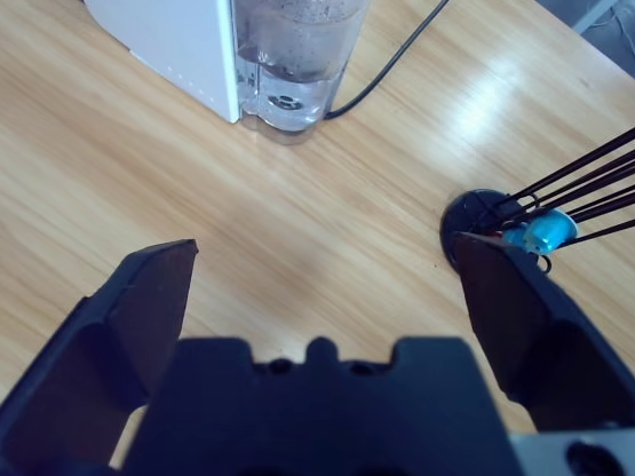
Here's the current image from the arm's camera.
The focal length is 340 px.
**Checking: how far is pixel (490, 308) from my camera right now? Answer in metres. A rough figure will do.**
0.10 metres

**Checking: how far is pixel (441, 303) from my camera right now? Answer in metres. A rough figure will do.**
0.33 metres

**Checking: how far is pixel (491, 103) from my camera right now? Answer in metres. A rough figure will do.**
0.41 metres

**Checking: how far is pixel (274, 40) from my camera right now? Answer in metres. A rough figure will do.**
0.23 metres

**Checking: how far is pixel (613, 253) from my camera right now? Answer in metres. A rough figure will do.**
0.38 metres

